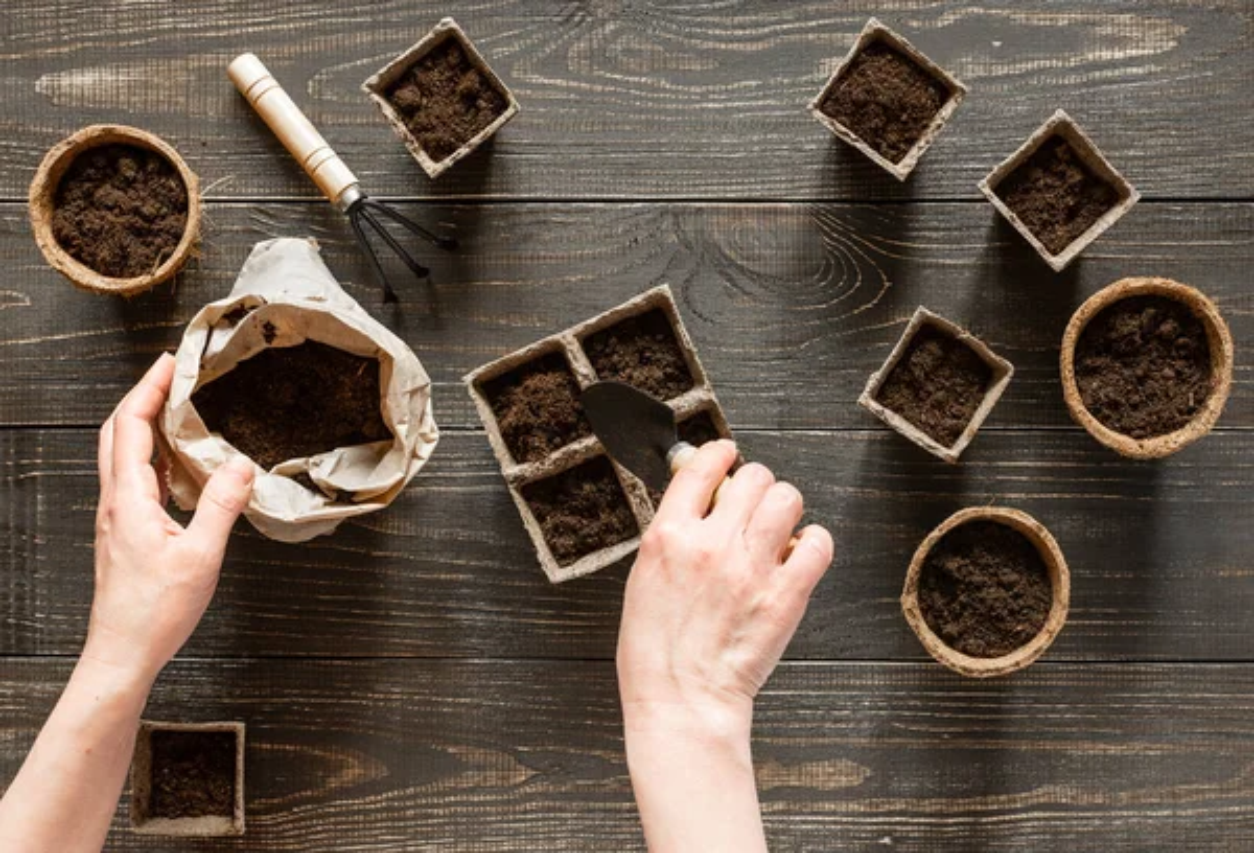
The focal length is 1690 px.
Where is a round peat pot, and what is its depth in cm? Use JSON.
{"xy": [1217, 366], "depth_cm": 80.8}
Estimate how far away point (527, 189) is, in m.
0.853
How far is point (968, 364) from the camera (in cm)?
83.1
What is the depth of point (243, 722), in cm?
84.9
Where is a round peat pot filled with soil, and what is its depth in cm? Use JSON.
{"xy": [1146, 366], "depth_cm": 81.6}
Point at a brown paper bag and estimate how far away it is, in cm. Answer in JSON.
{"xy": [291, 320], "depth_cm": 77.8}
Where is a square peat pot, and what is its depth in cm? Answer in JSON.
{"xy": [563, 440], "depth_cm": 81.5}
